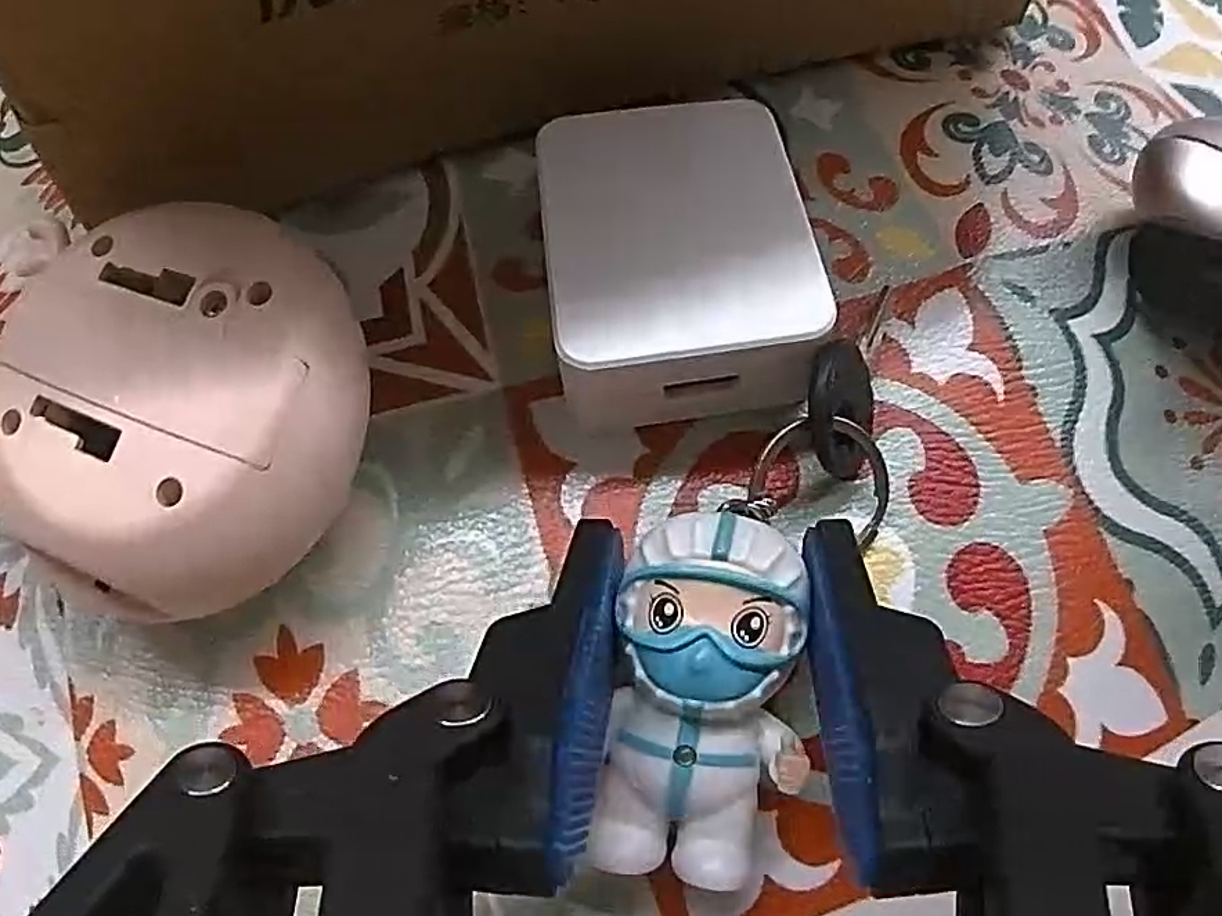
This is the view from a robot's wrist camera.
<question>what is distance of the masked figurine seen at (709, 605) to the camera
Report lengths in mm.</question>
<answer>Roughly 100 mm from the viewpoint.</answer>
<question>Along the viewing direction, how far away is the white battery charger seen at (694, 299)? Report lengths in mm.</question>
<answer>129 mm from the camera.</answer>
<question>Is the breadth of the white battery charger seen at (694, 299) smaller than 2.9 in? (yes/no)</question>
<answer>Yes</answer>
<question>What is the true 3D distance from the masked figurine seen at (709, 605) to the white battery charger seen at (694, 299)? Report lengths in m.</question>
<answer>Somewhere around 0.048 m.</answer>
